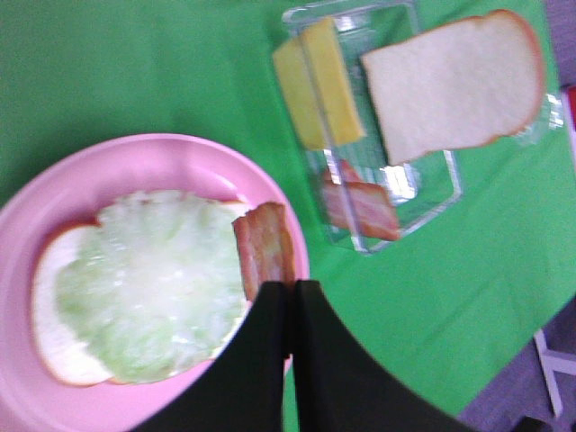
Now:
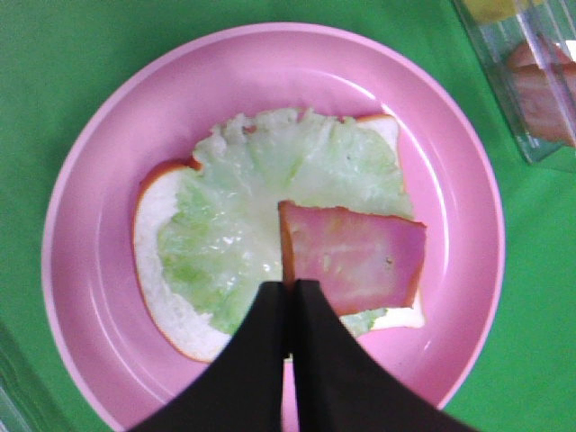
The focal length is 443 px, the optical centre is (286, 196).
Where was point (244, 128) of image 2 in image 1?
[141, 200]
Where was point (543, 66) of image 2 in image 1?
[339, 182]
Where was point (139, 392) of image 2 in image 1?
[17, 410]
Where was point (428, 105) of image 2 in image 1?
[269, 199]
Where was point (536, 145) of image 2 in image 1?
[335, 231]
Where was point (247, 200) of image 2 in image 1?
[134, 253]
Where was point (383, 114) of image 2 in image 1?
[238, 201]
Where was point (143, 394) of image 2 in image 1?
[20, 412]
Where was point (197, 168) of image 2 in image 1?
[99, 227]
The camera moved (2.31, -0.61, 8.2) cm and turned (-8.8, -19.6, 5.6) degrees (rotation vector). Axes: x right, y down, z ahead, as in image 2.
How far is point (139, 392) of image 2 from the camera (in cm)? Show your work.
Match in image 1: (17, 410)
Lens distortion: small
With the camera's turn undone = (17, 410) rotated by (8.8, 19.6, -5.6) degrees = (218, 325)
Parallax in x = 218 - 139 = 79 px
Pixels from centre = 218 - 286 = -68 px
Depth = (focal length · move right - pixels from centre · move ahead) / parallax = (443 · 2.31 - (-68) · 8.2) / 79 = (1023.33 - (-557.6)) / 79 = 1580.93 / 79 = 20.0 cm
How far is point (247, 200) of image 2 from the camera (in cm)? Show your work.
Match in image 1: (134, 253)
Lens distortion: small
With the camera's turn undone = (134, 253) rotated by (8.8, 19.6, -5.6) degrees = (294, 189)
Parallax in x = 294 - 247 = 47 px
Pixels from centre = 294 - 286 = 8 px
Depth = (focal length · move right - pixels from centre · move ahead) / parallax = (443 · 2.31 - 8 · 8.2) / 47 = (1023.33 - 65.6) / 47 = 957.73 / 47 = 20.4 cm
